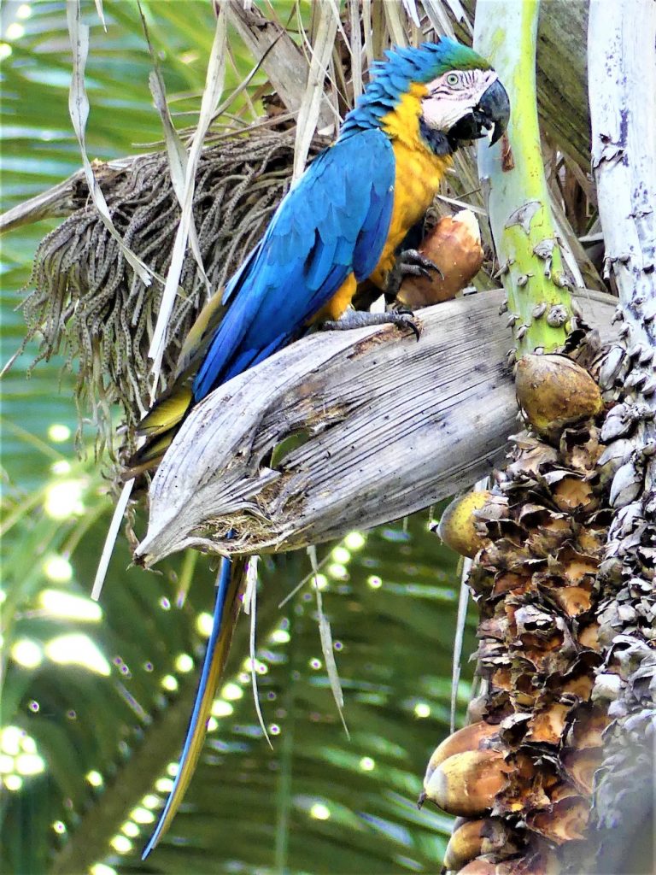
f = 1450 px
Compute the depth of the macaw at [329, 264] in camera coordinates.
About 4.5ft.

Quick question, how long is the macaw at [329, 264]?
Around 2.7ft long.

